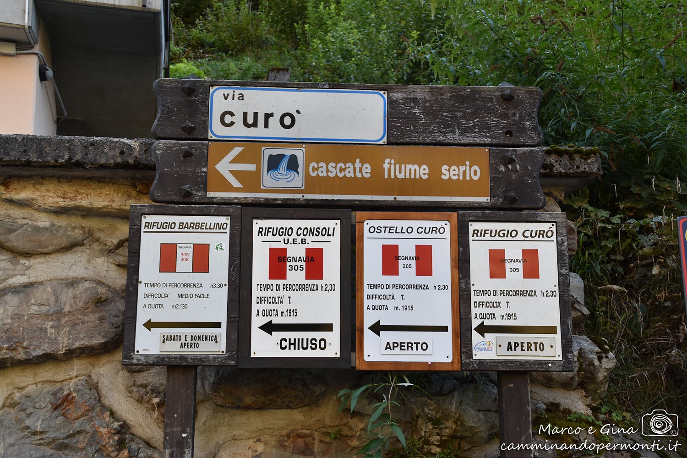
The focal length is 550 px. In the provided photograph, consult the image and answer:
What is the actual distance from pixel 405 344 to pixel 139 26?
3.87 meters

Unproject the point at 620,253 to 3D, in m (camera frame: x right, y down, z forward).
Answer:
(1.93, 0.17, 3.86)

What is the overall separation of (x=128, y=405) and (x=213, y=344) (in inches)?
28.5

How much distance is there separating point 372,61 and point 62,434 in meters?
6.18

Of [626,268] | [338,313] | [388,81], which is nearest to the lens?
[338,313]

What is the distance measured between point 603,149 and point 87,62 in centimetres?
483

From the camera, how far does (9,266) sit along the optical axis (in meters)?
3.04

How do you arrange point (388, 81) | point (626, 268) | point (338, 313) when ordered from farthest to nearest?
point (388, 81)
point (626, 268)
point (338, 313)

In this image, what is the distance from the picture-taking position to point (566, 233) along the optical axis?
3.01m

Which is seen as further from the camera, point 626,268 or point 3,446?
point 626,268

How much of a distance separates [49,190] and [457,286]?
2329mm

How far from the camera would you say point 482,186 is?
2936 mm

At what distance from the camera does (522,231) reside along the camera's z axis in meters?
2.87

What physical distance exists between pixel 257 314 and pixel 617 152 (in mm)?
3041

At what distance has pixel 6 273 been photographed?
119 inches

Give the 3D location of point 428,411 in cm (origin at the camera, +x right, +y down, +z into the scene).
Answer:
(47, 100, 302)

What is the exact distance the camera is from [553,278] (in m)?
2.83

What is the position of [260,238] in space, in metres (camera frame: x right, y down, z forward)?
(-0.42, 0.05, 2.81)

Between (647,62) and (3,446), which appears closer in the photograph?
(3,446)

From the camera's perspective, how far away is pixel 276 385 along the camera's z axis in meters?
3.01

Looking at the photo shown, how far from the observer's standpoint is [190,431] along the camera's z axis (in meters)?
2.70

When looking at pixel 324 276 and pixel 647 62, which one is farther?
pixel 647 62

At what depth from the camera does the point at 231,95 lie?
2.94m
